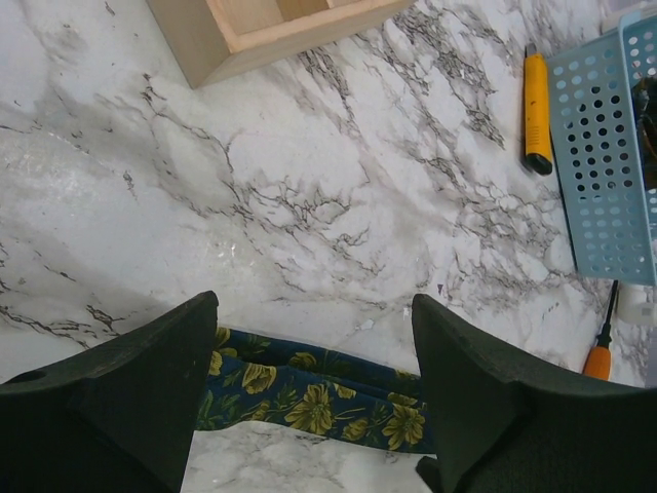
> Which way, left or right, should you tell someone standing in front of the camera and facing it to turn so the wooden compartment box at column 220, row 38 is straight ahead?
right
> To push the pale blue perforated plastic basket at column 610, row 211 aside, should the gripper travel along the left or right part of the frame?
right
